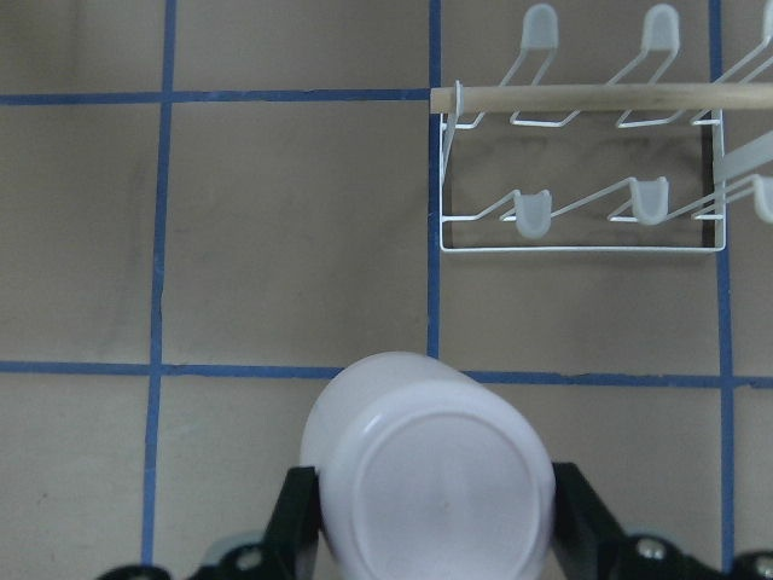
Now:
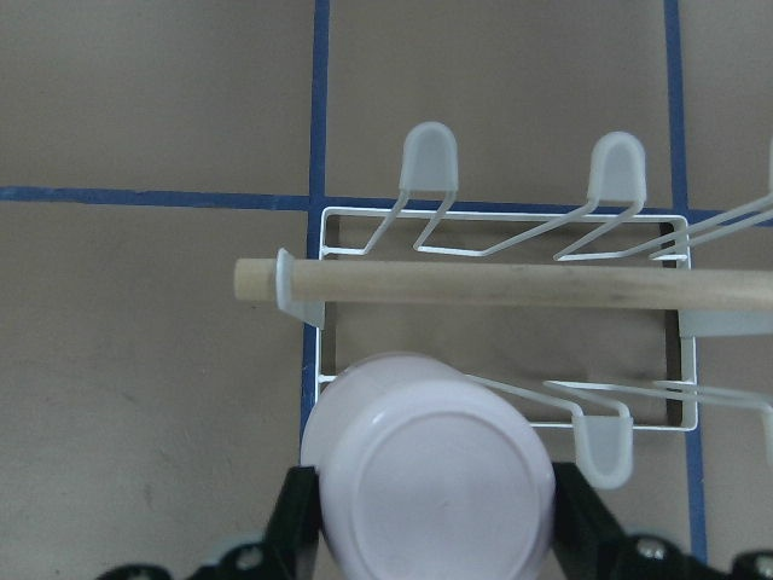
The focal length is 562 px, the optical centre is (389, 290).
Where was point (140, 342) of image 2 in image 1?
[313, 198]
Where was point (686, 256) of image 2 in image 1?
[719, 121]
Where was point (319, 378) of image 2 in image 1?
[443, 219]
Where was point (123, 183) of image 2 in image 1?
[294, 85]
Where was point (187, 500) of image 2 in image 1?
[352, 306]
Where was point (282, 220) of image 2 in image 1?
[410, 107]
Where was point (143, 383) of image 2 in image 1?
[316, 227]
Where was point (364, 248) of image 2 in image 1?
[473, 123]
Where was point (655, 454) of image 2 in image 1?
[693, 271]
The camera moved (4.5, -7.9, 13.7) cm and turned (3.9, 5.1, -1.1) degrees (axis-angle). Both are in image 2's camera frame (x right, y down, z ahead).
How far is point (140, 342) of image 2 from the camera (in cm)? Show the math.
Match in image 1: (313, 198)
Lens distortion: small
Corrected for the turn = (313, 198) rotated by (-3.9, -5.1, 1.1) degrees = (264, 234)
Parallax in x = 264 - 140 = 124 px
Pixels from centre = 264 - 389 = -125 px
Depth = (focal length * move right - pixels from centre * move ahead) / parallax = (562 * 4.5 - (-125) * 13.7) / 124 = (2529 - (-1712.5)) / 124 = 4241.5 / 124 = 34.2 cm
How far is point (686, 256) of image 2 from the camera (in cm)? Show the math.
Match in image 1: (719, 121)
Lens distortion: small
Corrected for the turn = (719, 121) rotated by (-3.9, -5.1, 1.1) degrees = (653, 174)
Parallax in y = 174 - 256 = -82 px
Pixels from centre = 174 - 290 = -116 px
Depth = (focal length * move down - pixels from centre * move ahead) / parallax = (562 * (-7.9) - (-116) * 13.7) / (-82) = (-4439.8 - (-1589.2)) / (-82) = -2850.6 / (-82) = 34.8 cm
